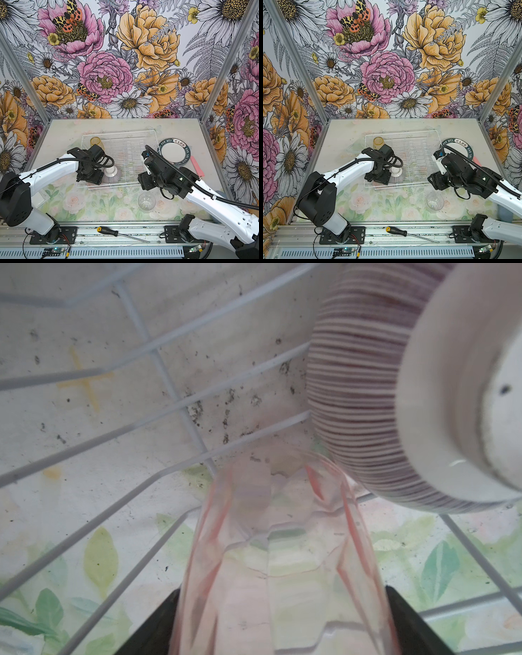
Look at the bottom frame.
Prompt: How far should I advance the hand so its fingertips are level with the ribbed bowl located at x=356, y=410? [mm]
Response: 16 mm

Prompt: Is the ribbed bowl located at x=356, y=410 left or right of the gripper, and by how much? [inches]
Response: 1.0 in to the right

